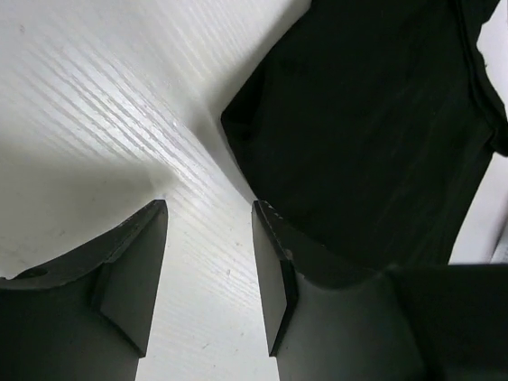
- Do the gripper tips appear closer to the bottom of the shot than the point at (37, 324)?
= no
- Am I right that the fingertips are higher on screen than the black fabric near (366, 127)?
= no
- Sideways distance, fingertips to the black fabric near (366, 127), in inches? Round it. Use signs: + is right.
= 4
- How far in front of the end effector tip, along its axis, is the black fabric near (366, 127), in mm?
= 105
